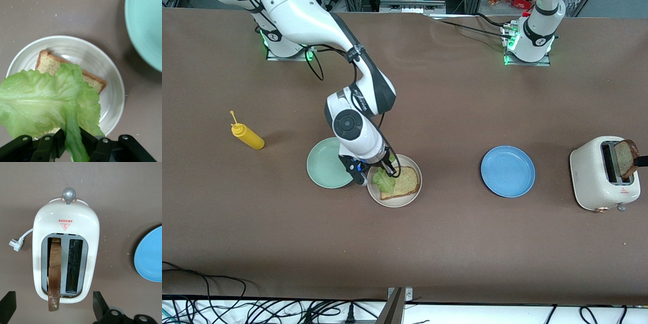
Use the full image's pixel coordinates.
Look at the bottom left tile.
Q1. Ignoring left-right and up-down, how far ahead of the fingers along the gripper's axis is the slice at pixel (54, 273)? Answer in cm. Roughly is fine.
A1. 3

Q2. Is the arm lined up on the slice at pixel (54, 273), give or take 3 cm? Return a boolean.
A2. true

